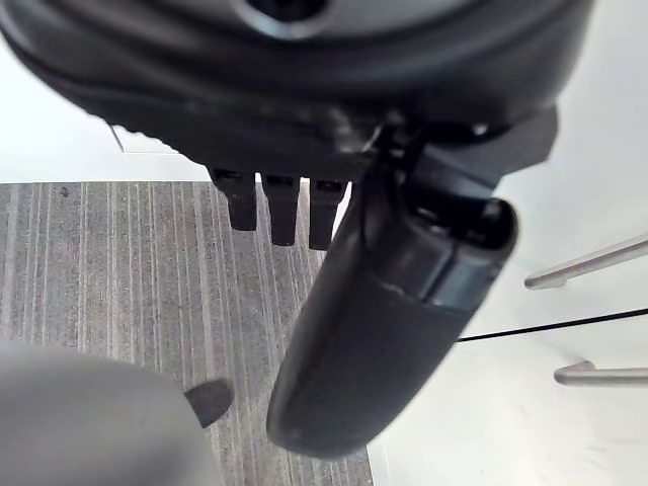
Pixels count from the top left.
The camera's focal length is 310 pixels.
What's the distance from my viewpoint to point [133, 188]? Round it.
Roughly 66 cm.

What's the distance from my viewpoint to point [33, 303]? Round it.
Roughly 55 cm.

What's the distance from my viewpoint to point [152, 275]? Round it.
Roughly 61 cm.

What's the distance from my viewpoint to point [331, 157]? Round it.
Roughly 6 cm.

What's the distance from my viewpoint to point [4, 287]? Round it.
Roughly 54 cm.

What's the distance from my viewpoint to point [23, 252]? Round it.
Roughly 57 cm.

